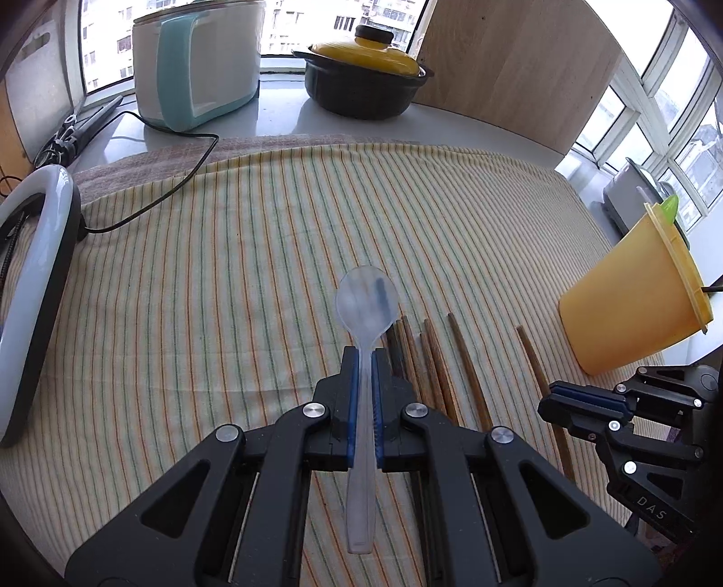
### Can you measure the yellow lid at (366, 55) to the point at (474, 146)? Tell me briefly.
About 0.211 meters.

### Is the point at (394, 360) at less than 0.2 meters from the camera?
Yes

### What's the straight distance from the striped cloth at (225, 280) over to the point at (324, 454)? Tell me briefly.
0.125 meters

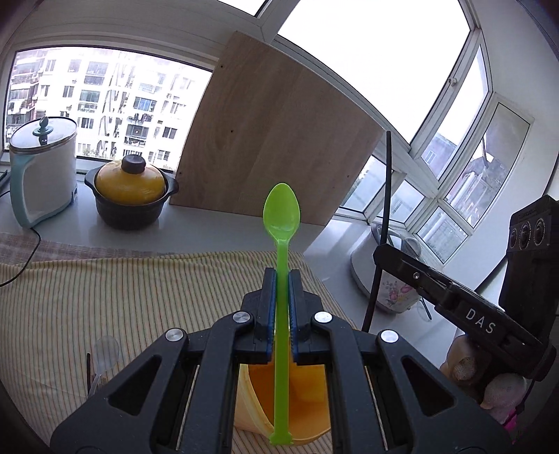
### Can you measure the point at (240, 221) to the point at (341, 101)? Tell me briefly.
About 0.419 meters.

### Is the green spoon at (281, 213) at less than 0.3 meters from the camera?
Yes

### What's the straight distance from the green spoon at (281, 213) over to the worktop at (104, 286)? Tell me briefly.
0.296 meters

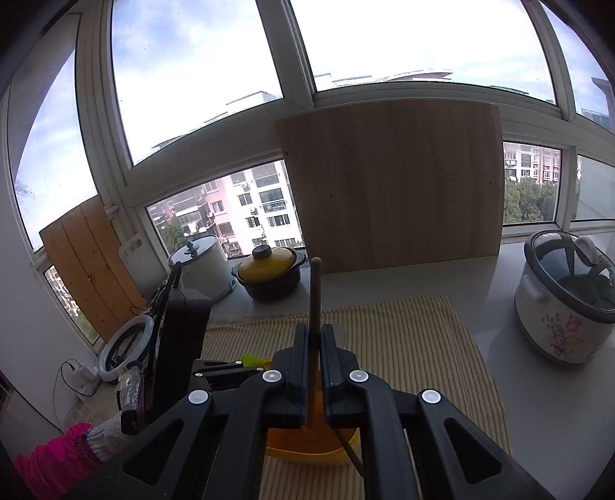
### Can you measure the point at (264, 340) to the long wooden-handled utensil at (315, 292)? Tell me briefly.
About 0.404 meters.

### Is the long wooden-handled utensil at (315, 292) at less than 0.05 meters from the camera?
No

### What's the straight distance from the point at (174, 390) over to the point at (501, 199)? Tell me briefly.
0.729 meters

